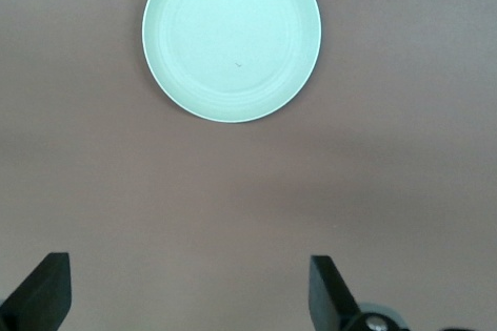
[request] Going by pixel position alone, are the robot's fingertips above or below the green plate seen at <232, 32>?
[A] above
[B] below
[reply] [B]
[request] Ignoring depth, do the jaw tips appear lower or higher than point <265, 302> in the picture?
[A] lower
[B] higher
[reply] [B]
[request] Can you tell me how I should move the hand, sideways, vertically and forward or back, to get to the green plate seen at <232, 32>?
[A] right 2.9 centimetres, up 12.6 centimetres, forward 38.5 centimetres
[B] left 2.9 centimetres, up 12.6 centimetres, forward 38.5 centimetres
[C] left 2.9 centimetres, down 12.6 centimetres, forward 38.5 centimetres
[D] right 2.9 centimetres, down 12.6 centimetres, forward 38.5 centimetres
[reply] [A]
